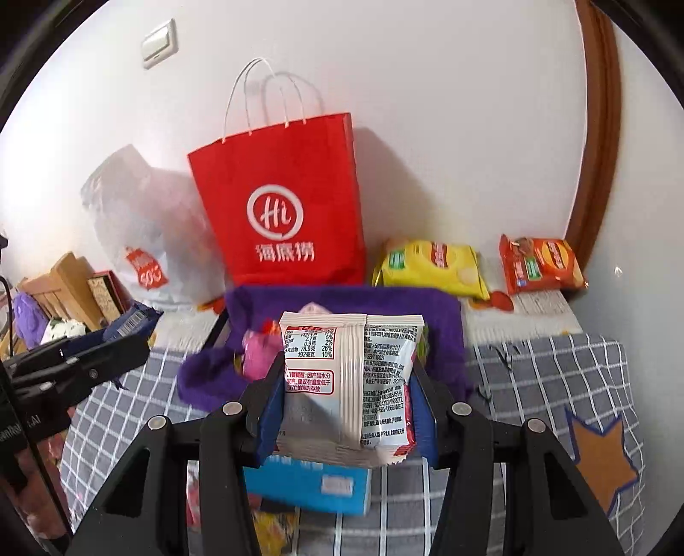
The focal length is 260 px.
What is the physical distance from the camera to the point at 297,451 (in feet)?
0.303

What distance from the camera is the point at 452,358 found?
0.277 meters

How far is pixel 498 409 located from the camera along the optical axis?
9.70 inches

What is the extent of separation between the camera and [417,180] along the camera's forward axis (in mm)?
405

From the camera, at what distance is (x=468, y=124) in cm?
32.7

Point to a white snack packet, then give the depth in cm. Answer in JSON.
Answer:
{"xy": [351, 377], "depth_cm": 9.6}

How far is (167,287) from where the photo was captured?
15.60 inches

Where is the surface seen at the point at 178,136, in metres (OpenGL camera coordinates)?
(-0.309, 0.285, -0.349)

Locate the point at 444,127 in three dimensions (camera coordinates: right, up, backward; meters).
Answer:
(0.154, 0.258, -0.338)

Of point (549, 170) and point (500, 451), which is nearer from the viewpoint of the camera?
point (500, 451)

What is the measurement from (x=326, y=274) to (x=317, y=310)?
0.184 feet

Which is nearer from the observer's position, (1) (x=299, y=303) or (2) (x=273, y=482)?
(2) (x=273, y=482)

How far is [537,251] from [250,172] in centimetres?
49.5

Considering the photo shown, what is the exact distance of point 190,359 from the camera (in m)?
0.301

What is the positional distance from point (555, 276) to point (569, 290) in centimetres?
8.1

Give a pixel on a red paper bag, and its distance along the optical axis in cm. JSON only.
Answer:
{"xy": [282, 205], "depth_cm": 33.6}

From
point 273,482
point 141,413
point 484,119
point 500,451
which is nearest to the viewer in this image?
point 500,451

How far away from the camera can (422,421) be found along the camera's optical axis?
80mm

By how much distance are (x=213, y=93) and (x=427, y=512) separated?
2.069 ft
